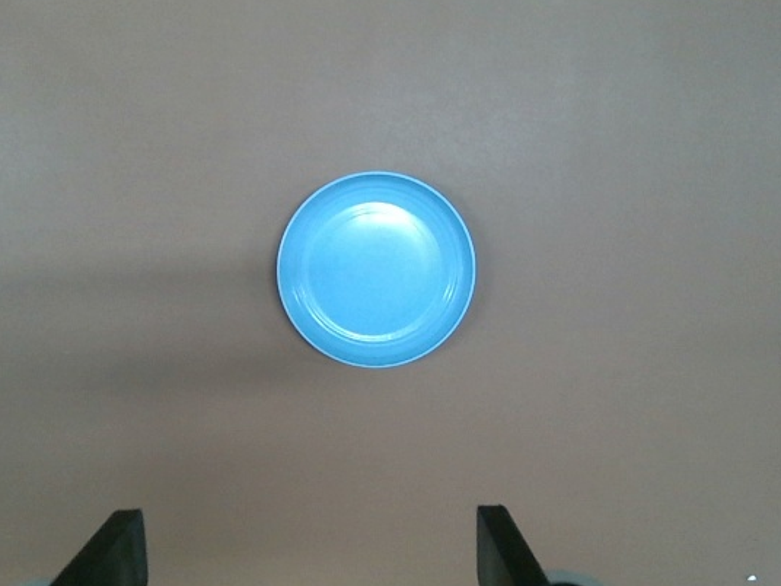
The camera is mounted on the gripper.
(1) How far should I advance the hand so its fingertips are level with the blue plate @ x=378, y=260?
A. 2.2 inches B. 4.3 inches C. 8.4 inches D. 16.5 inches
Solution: D
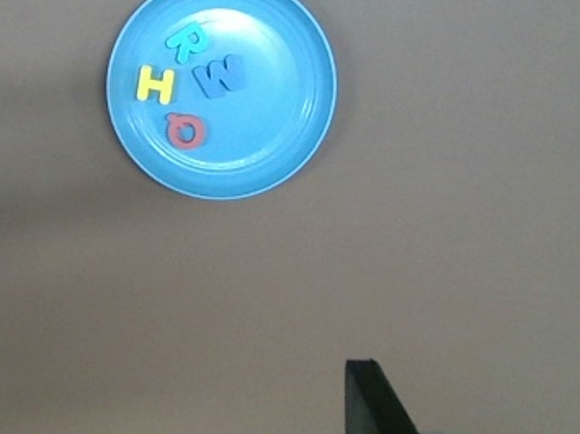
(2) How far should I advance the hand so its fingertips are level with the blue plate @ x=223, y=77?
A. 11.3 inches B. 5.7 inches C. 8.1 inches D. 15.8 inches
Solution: D
